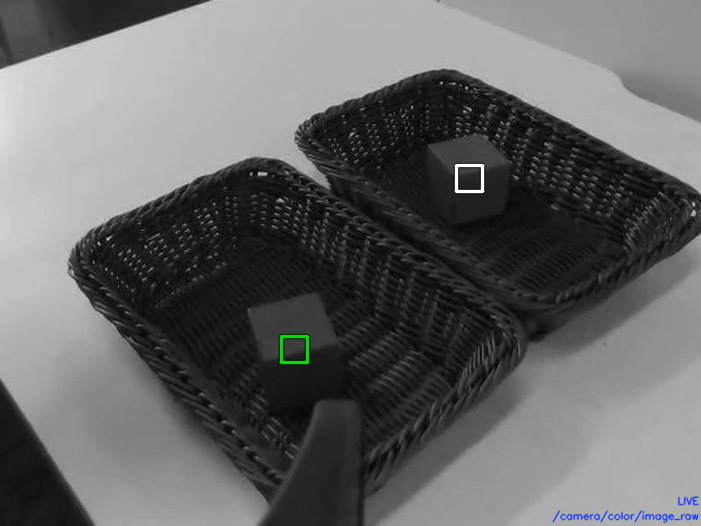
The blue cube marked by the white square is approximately 3 inches in width.
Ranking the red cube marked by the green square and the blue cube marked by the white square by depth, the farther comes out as the blue cube.
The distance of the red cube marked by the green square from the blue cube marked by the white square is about 9 inches.
